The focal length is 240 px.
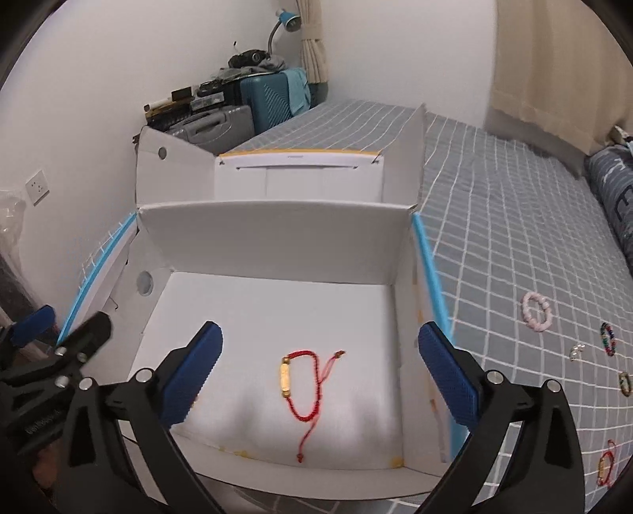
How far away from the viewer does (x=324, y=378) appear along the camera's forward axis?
0.745ft

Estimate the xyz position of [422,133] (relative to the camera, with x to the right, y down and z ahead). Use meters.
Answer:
(0.102, -0.127, 0.214)

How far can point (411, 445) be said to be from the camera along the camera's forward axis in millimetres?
152

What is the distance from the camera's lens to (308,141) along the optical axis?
0.762m

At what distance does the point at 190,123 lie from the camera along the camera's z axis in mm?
670

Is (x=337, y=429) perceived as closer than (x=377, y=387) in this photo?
Yes

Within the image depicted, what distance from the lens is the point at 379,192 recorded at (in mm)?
444

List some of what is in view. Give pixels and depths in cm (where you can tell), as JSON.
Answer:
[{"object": "multicoloured bead bracelet", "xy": [609, 339]}, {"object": "gold tube bead", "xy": [285, 377], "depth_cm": 22.3}, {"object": "grey checked cover", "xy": [494, 221], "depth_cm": 43.8}, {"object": "dark bracelet", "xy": [624, 384]}, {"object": "pink bead bracelet", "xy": [535, 310]}, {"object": "rolled dark-blue quilt", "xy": [613, 206]}]

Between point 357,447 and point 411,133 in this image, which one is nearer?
point 357,447

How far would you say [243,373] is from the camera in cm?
23.0

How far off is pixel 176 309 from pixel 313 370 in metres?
0.202

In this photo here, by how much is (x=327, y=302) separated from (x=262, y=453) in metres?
0.191

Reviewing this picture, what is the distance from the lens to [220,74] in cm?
75.7

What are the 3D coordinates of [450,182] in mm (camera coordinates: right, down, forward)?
(338, -201, 566)

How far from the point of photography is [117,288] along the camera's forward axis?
0.212 meters

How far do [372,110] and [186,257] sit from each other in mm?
1039

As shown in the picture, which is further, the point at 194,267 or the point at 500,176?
the point at 500,176

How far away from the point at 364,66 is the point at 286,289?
1198 mm
